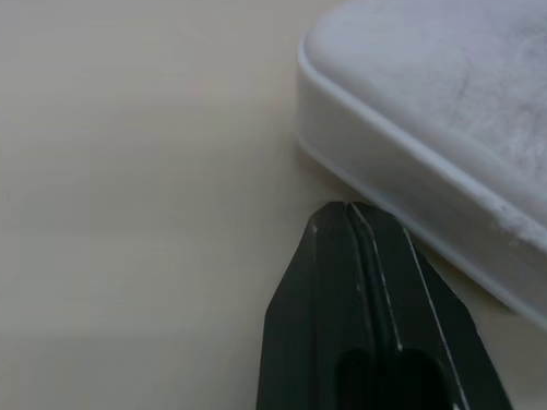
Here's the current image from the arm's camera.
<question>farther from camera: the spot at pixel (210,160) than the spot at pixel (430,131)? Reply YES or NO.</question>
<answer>YES</answer>
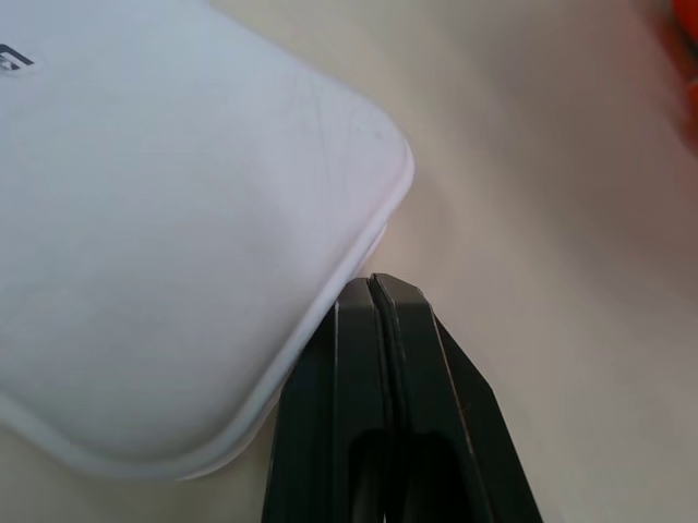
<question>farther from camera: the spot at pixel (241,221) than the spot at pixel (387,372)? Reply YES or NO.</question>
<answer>YES</answer>
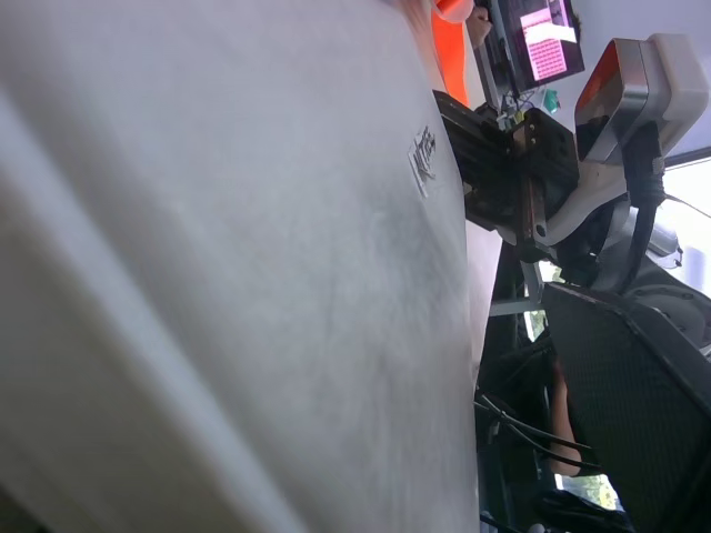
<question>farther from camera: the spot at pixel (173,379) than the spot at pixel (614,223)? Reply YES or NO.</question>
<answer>NO</answer>
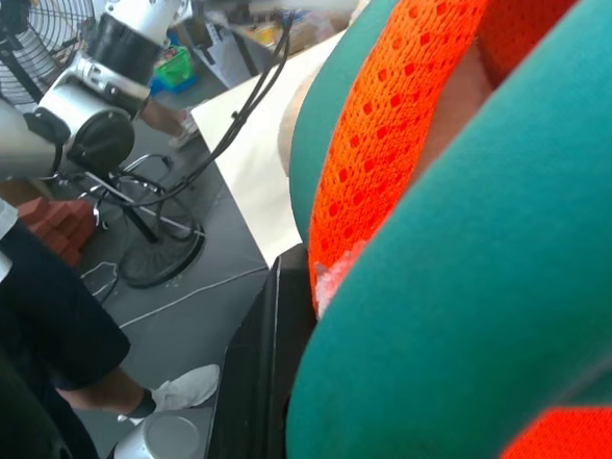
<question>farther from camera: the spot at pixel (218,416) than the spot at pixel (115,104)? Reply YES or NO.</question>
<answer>NO</answer>
